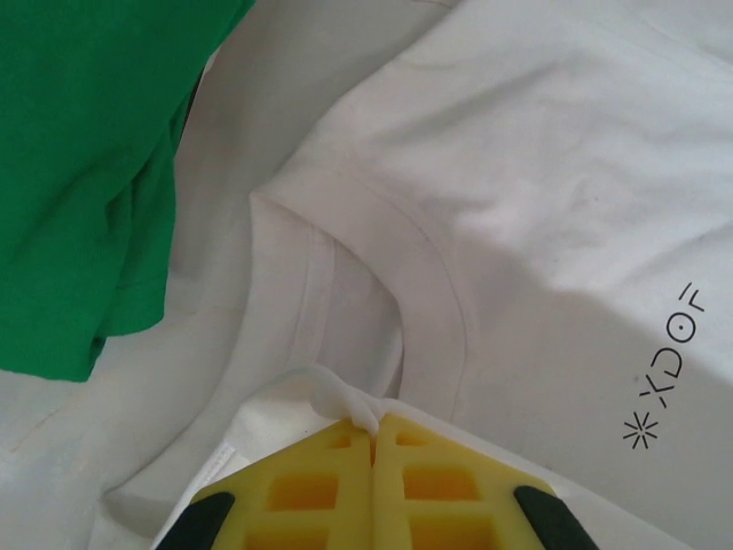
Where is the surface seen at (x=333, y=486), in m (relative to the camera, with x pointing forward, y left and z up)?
(0.071, 0.005, -0.034)

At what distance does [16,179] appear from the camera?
0.11 m

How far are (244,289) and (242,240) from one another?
20 millimetres

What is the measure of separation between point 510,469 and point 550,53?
0.19m

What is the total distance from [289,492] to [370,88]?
0.17 m

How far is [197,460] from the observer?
185mm

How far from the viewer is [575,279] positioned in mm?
199

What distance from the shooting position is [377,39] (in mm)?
191

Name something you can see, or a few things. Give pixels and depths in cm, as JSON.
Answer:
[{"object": "shirt", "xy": [515, 150], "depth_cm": 19.6}, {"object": "limp green cloth", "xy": [80, 172], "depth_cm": 11.6}]

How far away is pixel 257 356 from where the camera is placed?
0.613ft

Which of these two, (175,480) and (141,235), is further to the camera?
(175,480)

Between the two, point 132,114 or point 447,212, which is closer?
point 132,114

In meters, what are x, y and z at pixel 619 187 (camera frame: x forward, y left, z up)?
(0.200, -0.113, 0.039)

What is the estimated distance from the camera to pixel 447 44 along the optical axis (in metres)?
0.19

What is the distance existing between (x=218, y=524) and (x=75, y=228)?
0.324 feet

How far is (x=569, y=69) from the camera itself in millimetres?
199

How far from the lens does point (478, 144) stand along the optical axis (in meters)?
0.20

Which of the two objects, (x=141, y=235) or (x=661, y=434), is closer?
(x=141, y=235)
